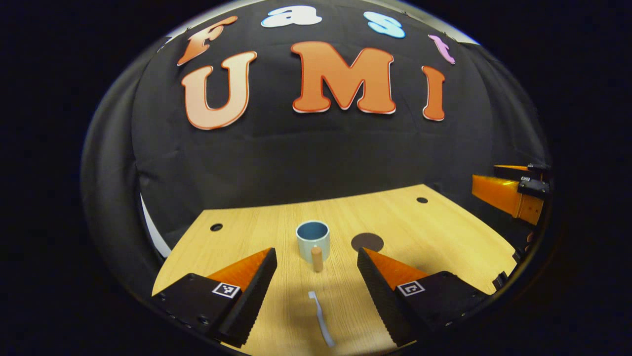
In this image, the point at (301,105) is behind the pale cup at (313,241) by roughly 12.4 cm.
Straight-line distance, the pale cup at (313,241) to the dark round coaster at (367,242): 19.1 cm.
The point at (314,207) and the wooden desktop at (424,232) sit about 42.2 cm from each other.
